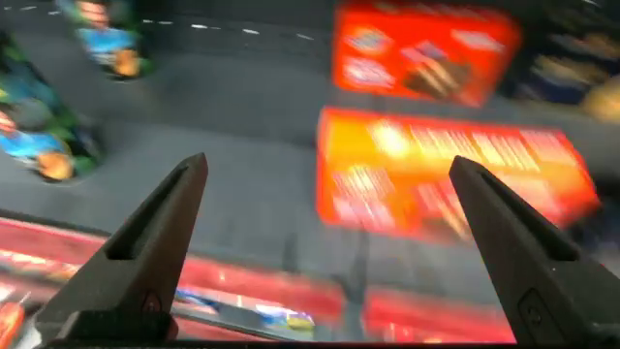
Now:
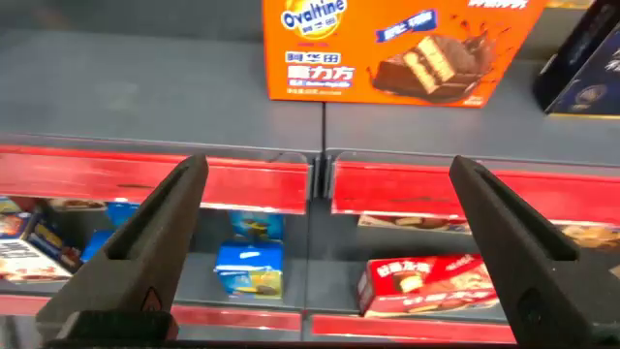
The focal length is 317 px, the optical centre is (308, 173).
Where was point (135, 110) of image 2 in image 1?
[216, 222]
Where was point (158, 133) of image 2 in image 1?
[233, 250]
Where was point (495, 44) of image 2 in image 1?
hidden
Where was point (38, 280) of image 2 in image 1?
hidden
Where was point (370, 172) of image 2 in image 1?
[405, 315]
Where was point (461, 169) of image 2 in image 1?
on the gripper
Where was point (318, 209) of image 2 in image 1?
hidden
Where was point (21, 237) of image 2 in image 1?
hidden
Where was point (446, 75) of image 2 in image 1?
hidden
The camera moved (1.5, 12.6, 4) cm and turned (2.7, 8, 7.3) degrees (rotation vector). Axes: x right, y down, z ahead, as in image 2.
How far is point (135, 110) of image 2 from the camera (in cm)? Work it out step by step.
Same point in image 1: (216, 222)
Lens distortion: small
Corrected for the turn = (216, 222) rotated by (-2.7, -8, -7.3) degrees = (173, 255)
Parallax in y = 255 - 110 = 145 px
Pixels from centre = 255 - 173 = 82 px
Depth = (focal length * move down - pixels from centre * move ahead) / parallax = (317 * 12.6 - 82 * 4) / 145 = (3994.2 - 328) / 145 = 3666.2 / 145 = 25.3 cm
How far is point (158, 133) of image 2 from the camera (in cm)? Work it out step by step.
Same point in image 1: (233, 250)
Lens distortion: small
Corrected for the turn = (233, 250) rotated by (-2.7, -8, -7.3) degrees = (195, 282)
Parallax in y = 282 - 133 = 149 px
Pixels from centre = 282 - 173 = 109 px
Depth = (focal length * move down - pixels from centre * move ahead) / parallax = (317 * 12.6 - 109 * 4) / 149 = (3994.2 - 436) / 149 = 3558.2 / 149 = 23.9 cm
